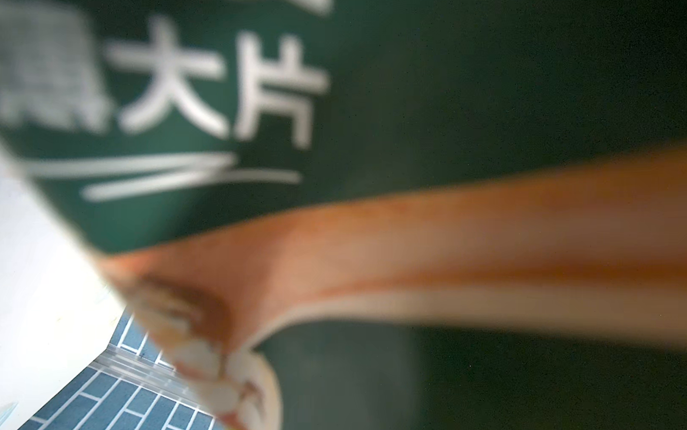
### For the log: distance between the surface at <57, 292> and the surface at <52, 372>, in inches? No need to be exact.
7 inches

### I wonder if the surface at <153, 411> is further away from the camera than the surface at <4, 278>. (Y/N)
Y

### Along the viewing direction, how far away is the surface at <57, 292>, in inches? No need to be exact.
13 inches

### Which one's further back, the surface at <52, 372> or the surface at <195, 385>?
the surface at <52, 372>

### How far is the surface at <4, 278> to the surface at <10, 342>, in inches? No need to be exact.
4 inches

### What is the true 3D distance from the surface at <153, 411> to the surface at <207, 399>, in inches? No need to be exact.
27 inches

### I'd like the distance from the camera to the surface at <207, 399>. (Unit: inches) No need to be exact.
3 inches

